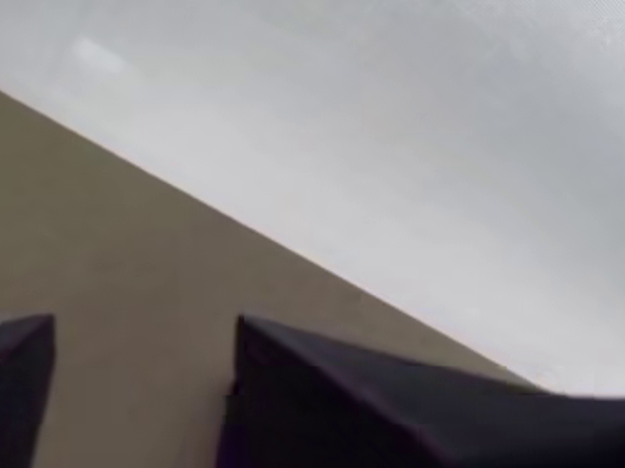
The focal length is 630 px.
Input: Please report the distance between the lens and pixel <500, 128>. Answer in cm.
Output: I'd say 30.6 centimeters.
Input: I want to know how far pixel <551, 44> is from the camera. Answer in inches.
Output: The camera is 10.6 inches from pixel <551, 44>.
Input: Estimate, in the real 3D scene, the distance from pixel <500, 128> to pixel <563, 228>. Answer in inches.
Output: Approximately 3.5 inches.
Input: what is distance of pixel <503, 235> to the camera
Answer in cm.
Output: I'd say 36.2 centimeters.
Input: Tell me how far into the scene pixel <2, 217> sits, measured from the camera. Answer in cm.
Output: It's 18.8 centimeters away.
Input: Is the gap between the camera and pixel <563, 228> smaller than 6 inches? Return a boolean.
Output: False
